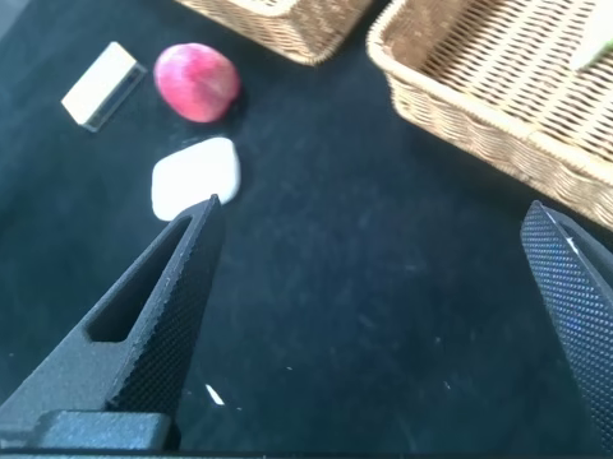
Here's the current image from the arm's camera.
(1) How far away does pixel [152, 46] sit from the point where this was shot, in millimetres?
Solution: 504
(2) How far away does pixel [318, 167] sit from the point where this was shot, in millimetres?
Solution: 349
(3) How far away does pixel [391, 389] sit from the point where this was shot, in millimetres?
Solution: 270
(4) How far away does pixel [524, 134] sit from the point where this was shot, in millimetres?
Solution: 215
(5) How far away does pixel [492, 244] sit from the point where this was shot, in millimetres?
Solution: 268
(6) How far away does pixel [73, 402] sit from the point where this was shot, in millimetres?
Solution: 70
